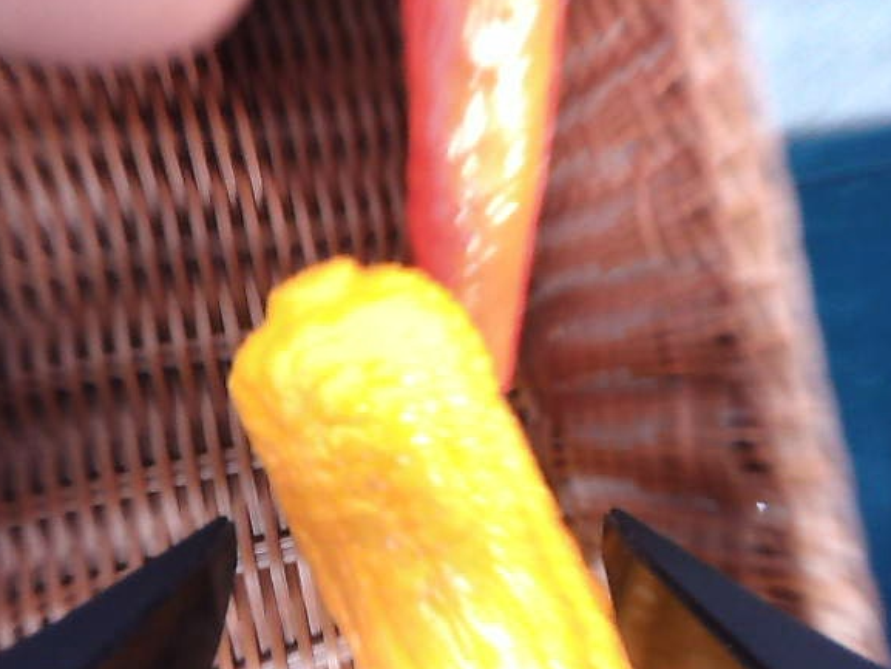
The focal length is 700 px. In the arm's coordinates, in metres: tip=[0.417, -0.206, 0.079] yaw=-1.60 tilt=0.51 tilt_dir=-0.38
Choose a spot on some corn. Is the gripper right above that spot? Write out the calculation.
Corn: pixel (425, 533)
Spot straight below the gripper: (428, 532)
Gap right in the picture ≈ -0.002 m
Gap up in the picture ≈ 0.001 m
Picture right, in the arm's axes = (cos(yaw), sin(yaw)) = (cos(-1.60), sin(-1.60)) = (-0.029, -1.000)
Picture up, in the arm's axes = (-sin(yaw), cos(yaw)) = (1.000, -0.029)
Move = gap right · picture right + gap up · picture up = -0.002 · (-0.029, -1.000) + 0.001 · (1.000, -0.029) = (0.001, 0.002) m
Target = tip + move = (0.417, -0.206) + (0.001, 0.002) = (0.418, -0.204) m
Length of the move = √(0.001² + 0.002²) = 0.002 m
Lined up (within 0.02 m)? 0.002 < 0.02, so yes
